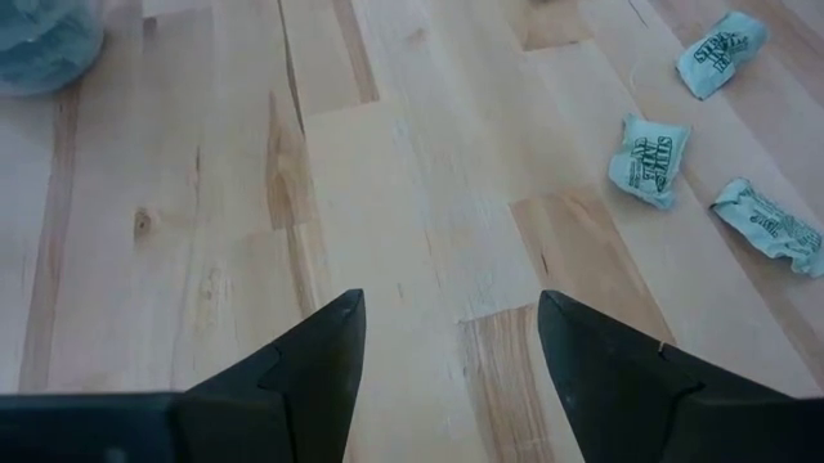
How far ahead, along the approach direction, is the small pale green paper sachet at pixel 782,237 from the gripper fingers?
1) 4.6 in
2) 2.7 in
2)

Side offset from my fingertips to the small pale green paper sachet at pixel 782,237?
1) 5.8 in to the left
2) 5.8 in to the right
2)

